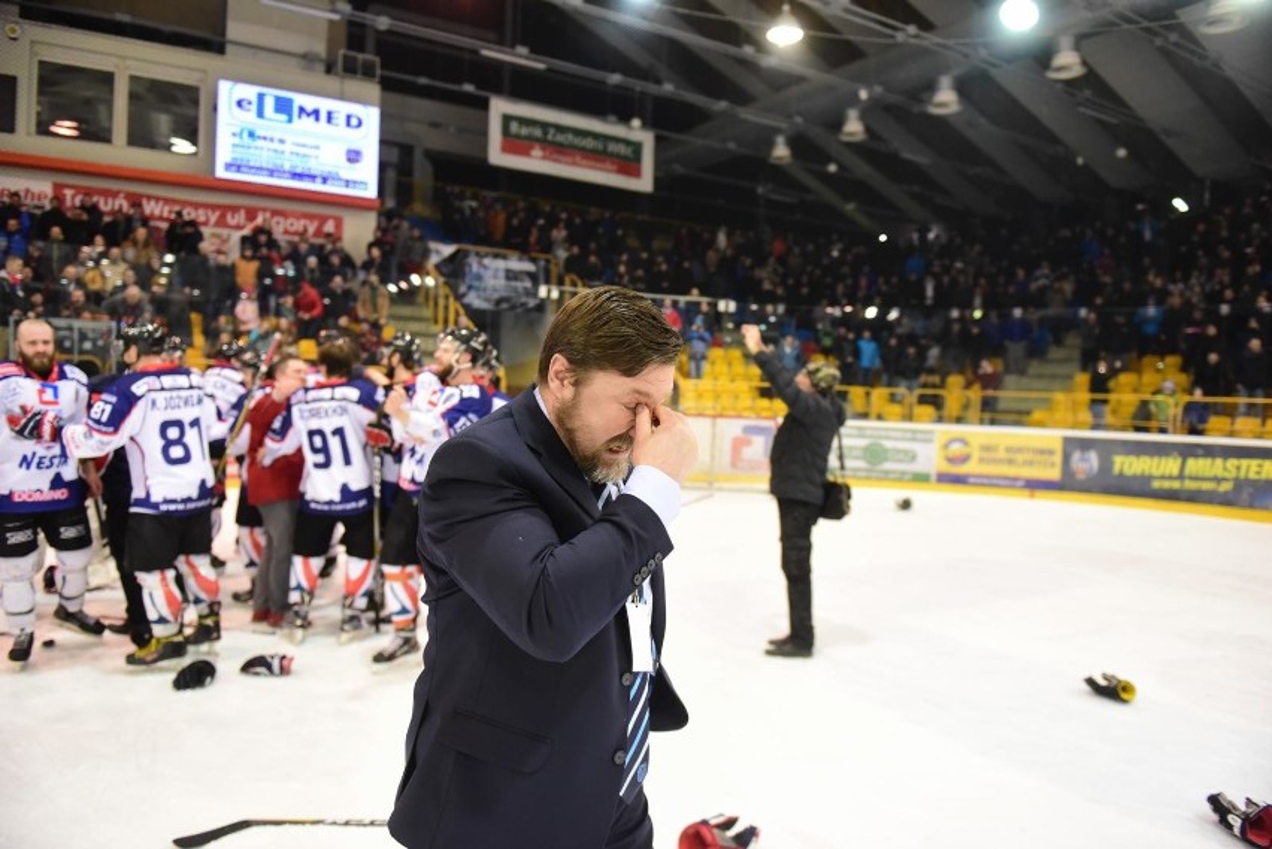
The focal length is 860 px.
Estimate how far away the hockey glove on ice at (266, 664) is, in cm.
457.0
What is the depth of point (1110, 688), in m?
4.568
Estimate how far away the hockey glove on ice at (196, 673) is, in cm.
436.7
